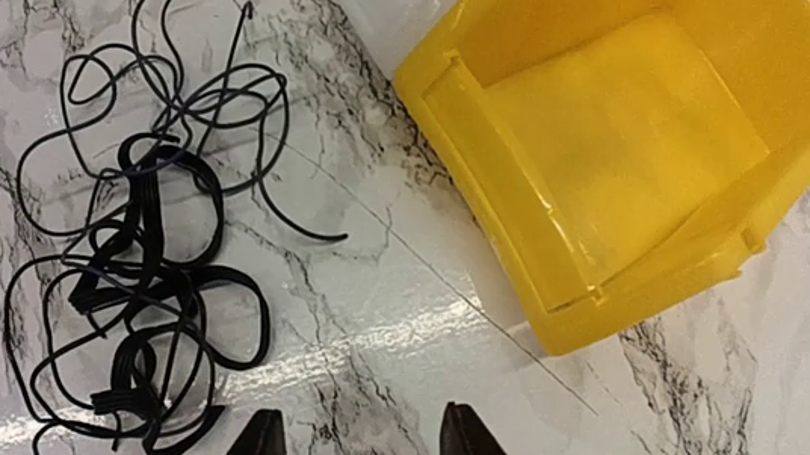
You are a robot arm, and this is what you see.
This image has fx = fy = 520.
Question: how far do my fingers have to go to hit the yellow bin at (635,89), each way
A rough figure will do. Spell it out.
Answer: thirteen centimetres right, two centimetres up and sixteen centimetres forward

